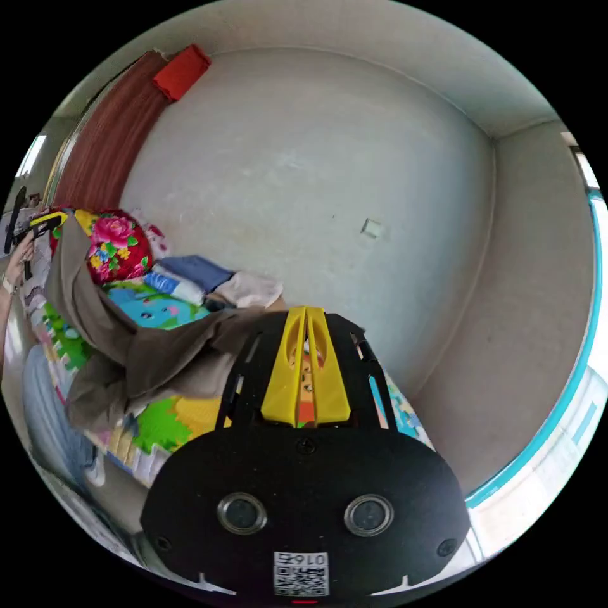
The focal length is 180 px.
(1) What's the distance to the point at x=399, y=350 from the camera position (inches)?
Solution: Close to 57.8 inches.
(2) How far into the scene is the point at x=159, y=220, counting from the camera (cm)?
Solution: Roughly 109.0 centimeters from the viewpoint.
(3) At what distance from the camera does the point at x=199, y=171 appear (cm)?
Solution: That's 100.4 centimeters.
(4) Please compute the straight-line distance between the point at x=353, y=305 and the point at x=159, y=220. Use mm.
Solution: 1749 millimeters
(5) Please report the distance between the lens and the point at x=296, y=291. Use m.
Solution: Close to 1.295 meters.
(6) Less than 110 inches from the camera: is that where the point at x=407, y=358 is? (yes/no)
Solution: Yes
